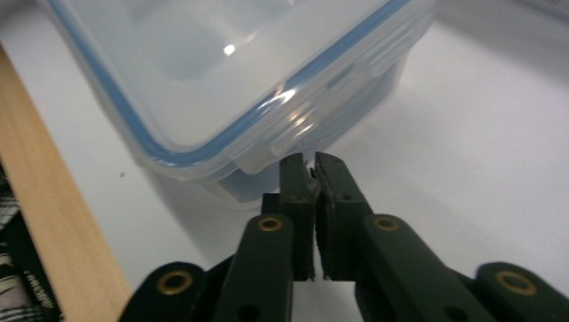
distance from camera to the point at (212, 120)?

175mm

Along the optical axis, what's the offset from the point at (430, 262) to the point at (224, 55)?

141mm

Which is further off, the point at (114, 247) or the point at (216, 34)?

The point at (216, 34)

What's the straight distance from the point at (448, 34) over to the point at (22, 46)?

322mm

